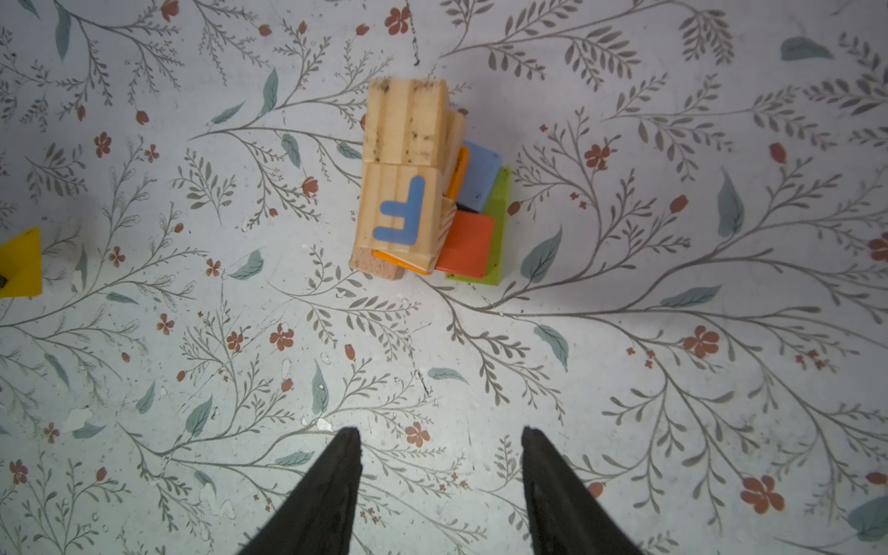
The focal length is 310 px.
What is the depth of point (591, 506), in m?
0.064
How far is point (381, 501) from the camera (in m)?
0.192
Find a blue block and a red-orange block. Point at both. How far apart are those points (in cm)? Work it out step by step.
Blue block: at (485, 160), depth ~ 15.2 cm
Red-orange block: at (466, 245), depth ~ 15.3 cm
Difference across the image ~ 4.0 cm
Depth difference = 15.3 - 15.2 = 0.1 cm
Distance = sqrt(difference across the image**2 + depth difference**2) = sqrt(4.0**2 + 0.1**2) = 4.0 cm
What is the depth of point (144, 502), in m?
0.223
